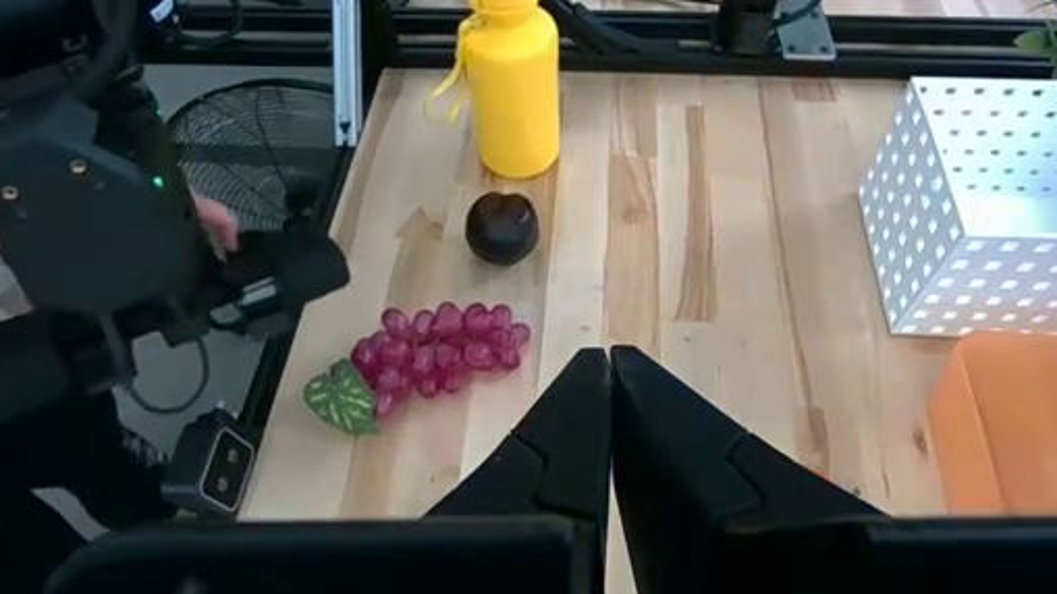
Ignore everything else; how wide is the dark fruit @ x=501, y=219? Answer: Approx. 55 millimetres.
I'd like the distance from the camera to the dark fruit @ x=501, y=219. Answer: Approx. 510 millimetres.
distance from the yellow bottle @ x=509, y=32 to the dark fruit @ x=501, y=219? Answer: Approx. 135 millimetres.
